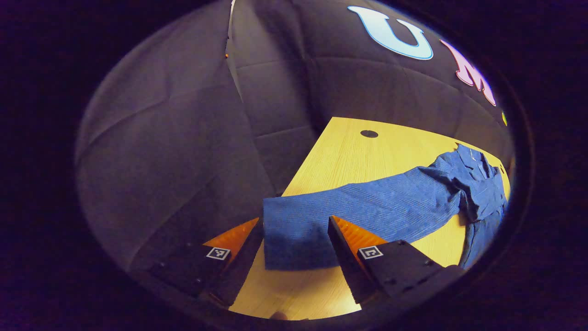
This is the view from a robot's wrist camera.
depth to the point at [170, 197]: 31.7 cm
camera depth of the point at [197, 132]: 39.0 cm
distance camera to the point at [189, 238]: 36.1 cm
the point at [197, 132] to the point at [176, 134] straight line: 7.9 cm
